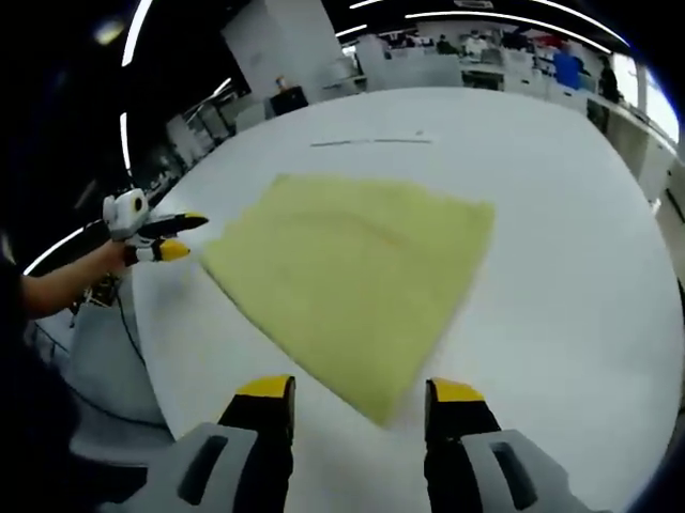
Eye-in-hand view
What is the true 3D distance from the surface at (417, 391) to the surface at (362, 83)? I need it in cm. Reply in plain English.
roughly 320.5 cm

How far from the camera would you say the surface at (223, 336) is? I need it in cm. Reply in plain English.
That's 20.9 cm.

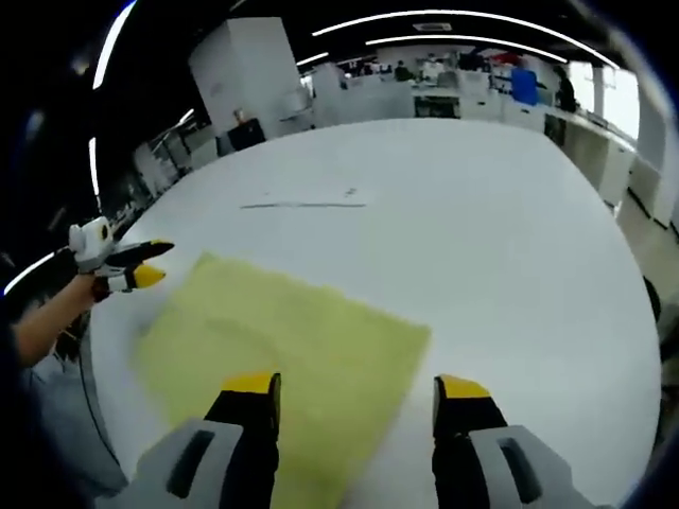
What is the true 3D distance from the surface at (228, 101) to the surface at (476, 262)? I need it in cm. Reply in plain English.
roughly 324.7 cm

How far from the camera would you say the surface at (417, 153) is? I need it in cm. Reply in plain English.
That's 40.6 cm.

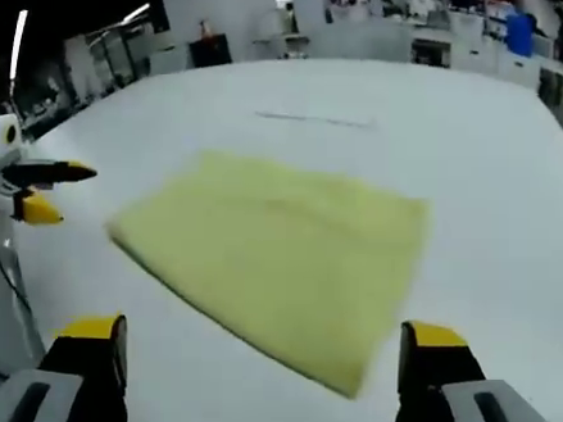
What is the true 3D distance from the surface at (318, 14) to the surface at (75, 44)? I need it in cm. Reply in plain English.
roughly 494.6 cm

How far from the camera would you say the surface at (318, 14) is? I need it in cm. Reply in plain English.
That's 198.9 cm.

